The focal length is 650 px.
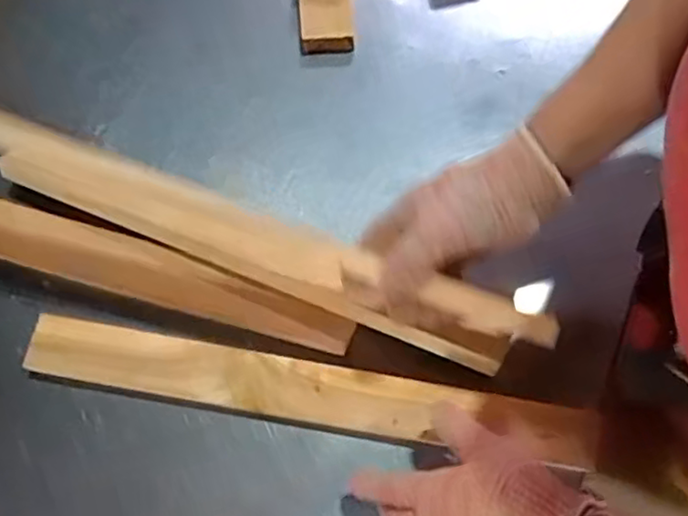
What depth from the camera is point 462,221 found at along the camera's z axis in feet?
1.448

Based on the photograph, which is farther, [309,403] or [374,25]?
[374,25]

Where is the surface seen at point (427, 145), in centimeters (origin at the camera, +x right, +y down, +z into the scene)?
(8.3, -10.5, 65.7)

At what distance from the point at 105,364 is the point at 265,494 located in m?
0.181

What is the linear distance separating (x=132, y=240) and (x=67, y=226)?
0.214ft

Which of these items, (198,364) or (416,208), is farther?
(198,364)

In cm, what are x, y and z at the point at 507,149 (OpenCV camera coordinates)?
(11.2, -7.1, 45.0)

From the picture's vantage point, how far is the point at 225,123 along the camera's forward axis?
2.225 ft

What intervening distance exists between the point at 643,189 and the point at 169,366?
0.454 m

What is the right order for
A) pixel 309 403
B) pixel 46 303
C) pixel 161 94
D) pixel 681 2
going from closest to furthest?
pixel 681 2
pixel 309 403
pixel 46 303
pixel 161 94

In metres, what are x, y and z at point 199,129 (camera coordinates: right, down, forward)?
(-0.139, -0.119, 0.675)

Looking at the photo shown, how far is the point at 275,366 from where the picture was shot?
56.0 centimetres

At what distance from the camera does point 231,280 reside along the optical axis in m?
0.593

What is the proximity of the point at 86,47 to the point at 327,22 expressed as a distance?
247 mm

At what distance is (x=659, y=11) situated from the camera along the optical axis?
1.378 feet

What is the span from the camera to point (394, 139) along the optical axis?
0.660 m

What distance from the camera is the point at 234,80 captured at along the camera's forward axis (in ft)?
2.283

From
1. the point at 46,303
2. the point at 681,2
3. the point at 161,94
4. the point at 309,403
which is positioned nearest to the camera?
the point at 681,2

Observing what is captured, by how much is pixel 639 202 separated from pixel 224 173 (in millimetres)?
391

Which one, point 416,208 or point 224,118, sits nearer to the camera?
point 416,208

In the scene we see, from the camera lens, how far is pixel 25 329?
615 millimetres

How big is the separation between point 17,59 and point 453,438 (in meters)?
0.571

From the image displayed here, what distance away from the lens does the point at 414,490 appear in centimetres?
45.0
